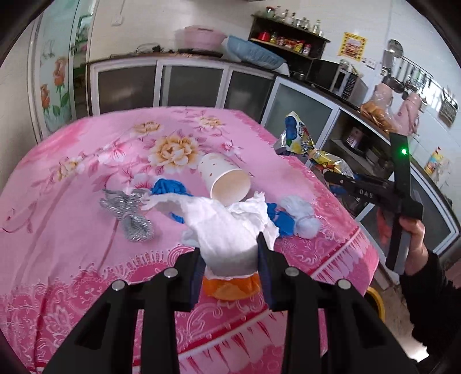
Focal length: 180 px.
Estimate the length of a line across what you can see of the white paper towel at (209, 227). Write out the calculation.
True size ≈ 4.6 cm
Endpoints: (209, 198), (210, 269)
Size in the image = √((210 − 209)² + (269 − 198)²) = 71 px
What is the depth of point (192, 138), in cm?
43.1
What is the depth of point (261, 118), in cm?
150.1
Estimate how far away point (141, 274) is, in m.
0.181
